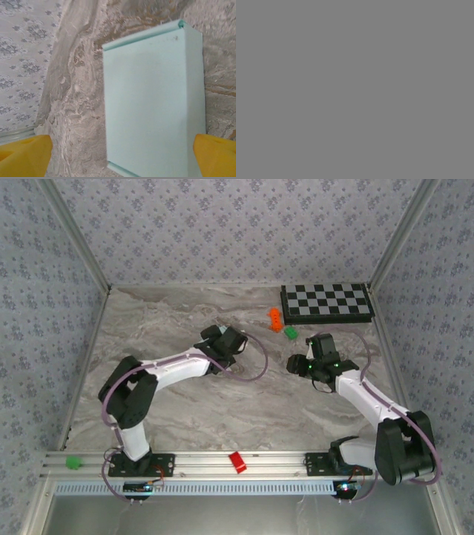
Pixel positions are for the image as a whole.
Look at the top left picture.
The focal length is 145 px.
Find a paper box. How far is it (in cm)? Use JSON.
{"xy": [153, 103], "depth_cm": 13.1}
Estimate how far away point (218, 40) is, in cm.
13.1
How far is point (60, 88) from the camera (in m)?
0.377
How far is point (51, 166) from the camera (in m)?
0.457
